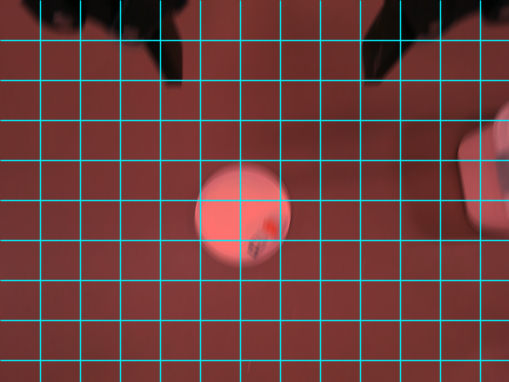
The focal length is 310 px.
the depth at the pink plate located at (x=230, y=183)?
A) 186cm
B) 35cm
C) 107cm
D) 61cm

D

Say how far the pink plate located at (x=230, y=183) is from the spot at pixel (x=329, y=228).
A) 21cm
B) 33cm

A

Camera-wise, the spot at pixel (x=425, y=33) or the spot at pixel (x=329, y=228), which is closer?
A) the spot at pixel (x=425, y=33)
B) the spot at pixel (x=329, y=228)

A

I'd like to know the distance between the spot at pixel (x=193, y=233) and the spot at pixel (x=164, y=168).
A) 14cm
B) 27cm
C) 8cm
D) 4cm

A

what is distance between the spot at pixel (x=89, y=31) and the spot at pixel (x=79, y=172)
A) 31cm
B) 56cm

A

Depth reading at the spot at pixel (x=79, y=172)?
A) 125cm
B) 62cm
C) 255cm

B

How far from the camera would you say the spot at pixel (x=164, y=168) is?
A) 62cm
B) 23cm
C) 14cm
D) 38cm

A

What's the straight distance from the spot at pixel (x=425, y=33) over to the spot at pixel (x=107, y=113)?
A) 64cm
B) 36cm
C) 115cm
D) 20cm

A

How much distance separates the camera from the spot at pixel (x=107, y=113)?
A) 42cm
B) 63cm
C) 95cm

B

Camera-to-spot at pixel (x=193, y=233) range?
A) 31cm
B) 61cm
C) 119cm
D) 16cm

B

